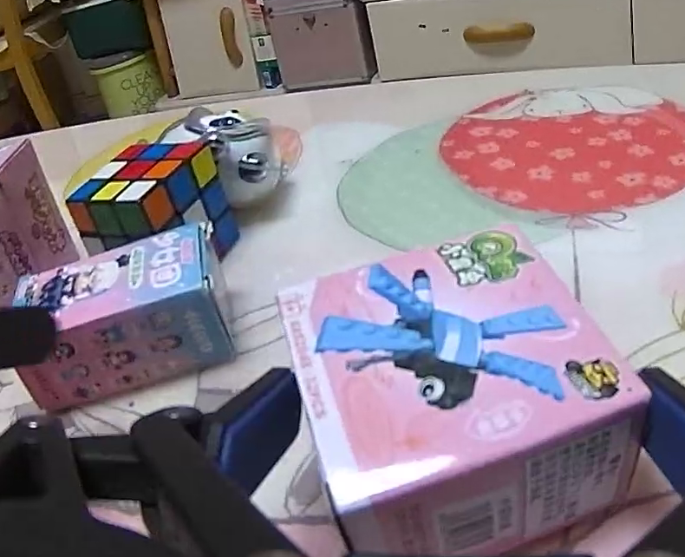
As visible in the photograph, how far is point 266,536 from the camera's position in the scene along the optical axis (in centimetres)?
6.8

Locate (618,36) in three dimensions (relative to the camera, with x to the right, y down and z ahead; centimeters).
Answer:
(51.7, -46.5, 108.6)

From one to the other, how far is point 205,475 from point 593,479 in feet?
0.24

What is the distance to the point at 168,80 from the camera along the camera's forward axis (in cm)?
151.2

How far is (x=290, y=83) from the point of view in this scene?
53.48 inches

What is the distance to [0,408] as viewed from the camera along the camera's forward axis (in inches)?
9.36

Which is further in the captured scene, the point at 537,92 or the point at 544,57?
the point at 544,57

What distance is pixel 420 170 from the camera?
30.4cm

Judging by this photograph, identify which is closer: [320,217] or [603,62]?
[320,217]

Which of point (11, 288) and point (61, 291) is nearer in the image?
point (61, 291)

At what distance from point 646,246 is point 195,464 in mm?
190

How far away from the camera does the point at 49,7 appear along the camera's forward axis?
1.54m

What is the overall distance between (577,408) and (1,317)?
0.516ft

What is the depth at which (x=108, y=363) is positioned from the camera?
21.2 centimetres

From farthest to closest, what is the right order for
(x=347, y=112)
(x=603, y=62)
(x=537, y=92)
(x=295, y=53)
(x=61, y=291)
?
1. (x=295, y=53)
2. (x=603, y=62)
3. (x=347, y=112)
4. (x=537, y=92)
5. (x=61, y=291)

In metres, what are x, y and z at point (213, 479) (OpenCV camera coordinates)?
(-0.017, 0.025, 0.079)

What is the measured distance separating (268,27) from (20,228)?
1153 millimetres

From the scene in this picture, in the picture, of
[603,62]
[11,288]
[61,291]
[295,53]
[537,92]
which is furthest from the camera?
[295,53]

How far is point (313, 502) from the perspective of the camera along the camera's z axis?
17.1cm

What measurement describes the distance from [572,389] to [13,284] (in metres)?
0.27

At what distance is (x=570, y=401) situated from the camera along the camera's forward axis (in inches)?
4.09

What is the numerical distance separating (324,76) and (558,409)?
1299mm

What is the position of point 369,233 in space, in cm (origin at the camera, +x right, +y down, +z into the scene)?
(1.1, -1.9, 27.1)
